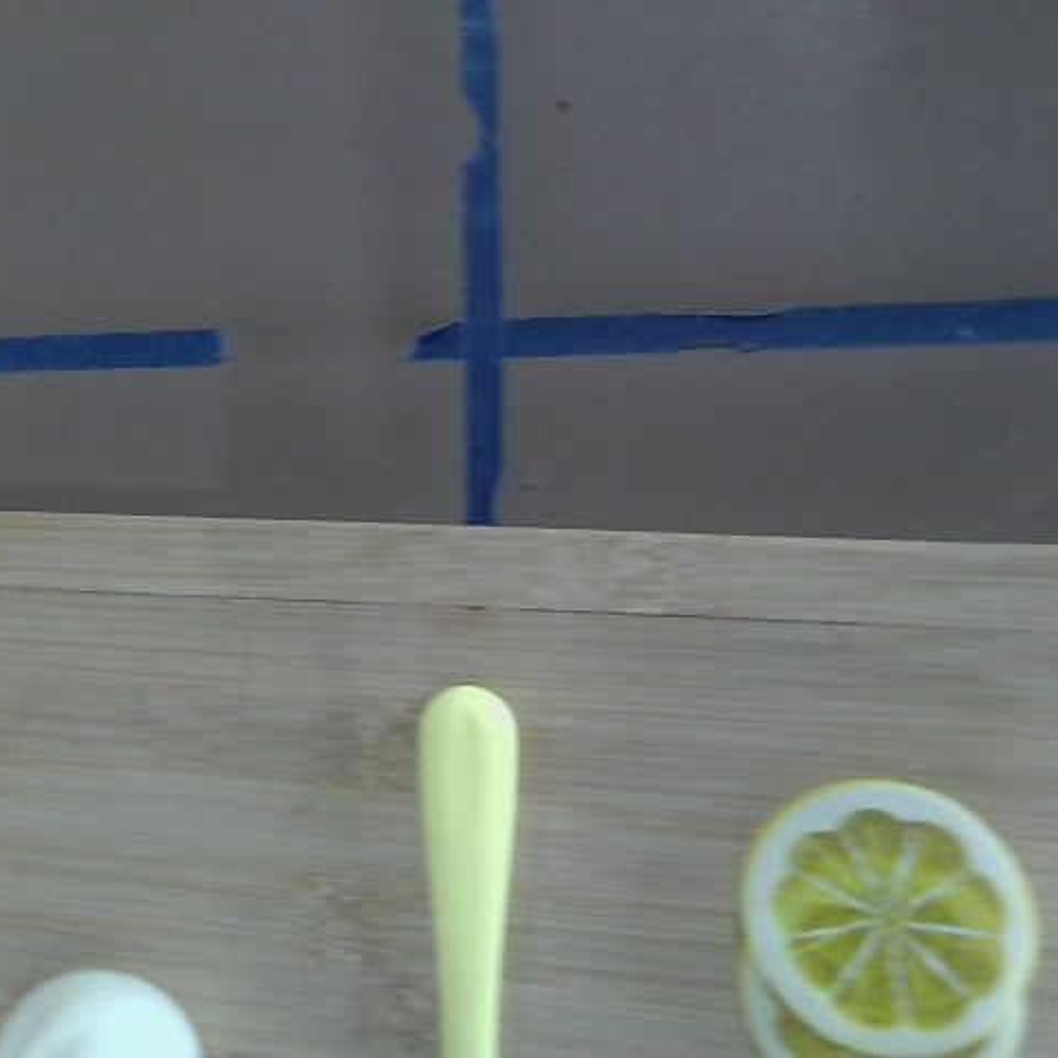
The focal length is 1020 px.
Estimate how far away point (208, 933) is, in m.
0.267
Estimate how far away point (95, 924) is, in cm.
27.5
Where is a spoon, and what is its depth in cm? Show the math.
Position in the image: (463, 726)
Opposite edges: (428, 871), (510, 871)
Size in pixels = 510 - 428 = 82 px
True size ≈ 2.0 cm
Depth = focal length * true size / size in pixels = 1020 * 2.0 / 82 = 24.9 cm
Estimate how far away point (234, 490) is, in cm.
27.3
